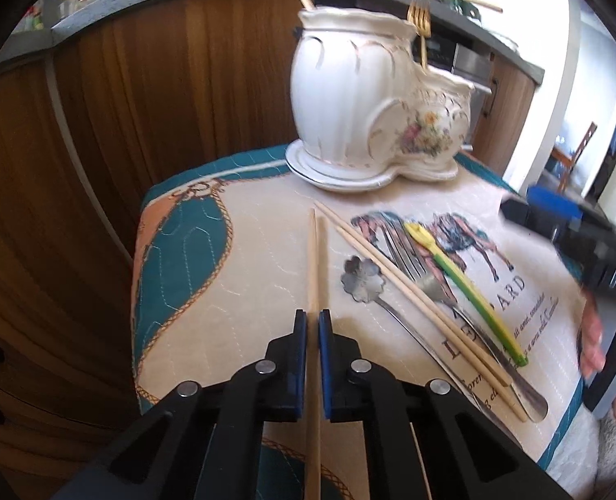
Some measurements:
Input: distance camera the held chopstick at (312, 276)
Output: Approximately 151 millimetres.
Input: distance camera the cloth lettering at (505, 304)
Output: Approximately 141 millimetres.
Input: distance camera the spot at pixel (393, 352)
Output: Approximately 123 millimetres.
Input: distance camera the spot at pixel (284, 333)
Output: Approximately 129 millimetres.
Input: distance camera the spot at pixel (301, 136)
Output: Approximately 191 millimetres.
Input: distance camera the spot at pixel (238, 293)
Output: Approximately 144 millimetres.
